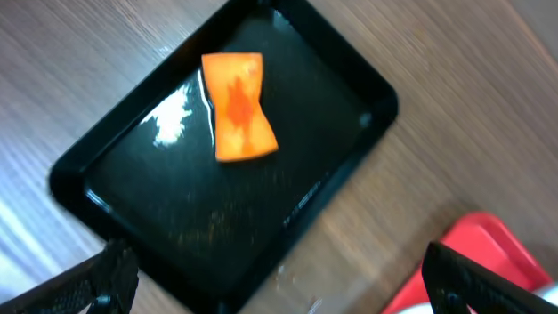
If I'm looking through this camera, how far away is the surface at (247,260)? About 277 millimeters from the camera.
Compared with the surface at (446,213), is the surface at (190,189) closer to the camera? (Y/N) Y
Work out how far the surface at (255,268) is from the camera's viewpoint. It's about 273 millimeters away.
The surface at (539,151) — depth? It's about 358 millimeters away.
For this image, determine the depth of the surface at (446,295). The camera is 82 millimeters from the surface at (446,295).
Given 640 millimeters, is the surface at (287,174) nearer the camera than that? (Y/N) Y
